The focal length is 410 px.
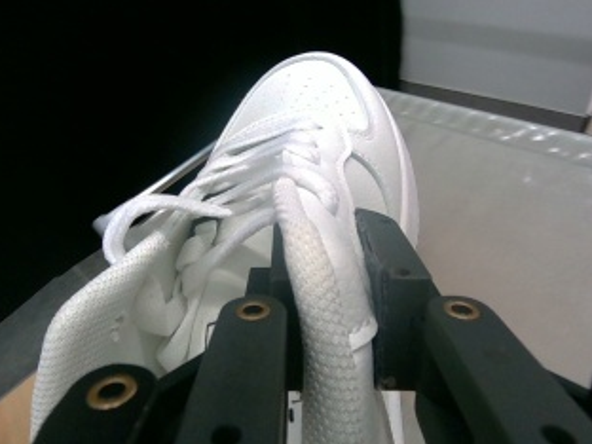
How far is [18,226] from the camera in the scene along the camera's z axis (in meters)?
1.057

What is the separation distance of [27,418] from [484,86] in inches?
70.45

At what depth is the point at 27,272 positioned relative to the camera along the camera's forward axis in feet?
3.761

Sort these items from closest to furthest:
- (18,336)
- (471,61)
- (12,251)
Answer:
(12,251), (18,336), (471,61)

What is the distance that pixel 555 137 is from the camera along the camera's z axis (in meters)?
0.299

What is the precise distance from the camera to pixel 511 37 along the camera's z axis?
1.475 meters

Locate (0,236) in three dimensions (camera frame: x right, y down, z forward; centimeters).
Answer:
(-74.6, 3.5, 103.8)

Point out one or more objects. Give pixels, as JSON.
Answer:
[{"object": "laces", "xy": [209, 205]}]

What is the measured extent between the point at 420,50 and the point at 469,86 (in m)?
0.256

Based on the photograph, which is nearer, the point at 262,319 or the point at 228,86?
the point at 262,319

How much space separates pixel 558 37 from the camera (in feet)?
4.548

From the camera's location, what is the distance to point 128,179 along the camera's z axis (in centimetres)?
120.2

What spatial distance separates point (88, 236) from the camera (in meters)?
1.224

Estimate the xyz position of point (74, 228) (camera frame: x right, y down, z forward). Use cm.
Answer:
(-63.2, 1.8, 117.7)

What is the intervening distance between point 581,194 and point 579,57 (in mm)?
1468

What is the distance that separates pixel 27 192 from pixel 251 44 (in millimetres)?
754

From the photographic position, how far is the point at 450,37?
5.292 ft

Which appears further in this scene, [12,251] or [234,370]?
[12,251]
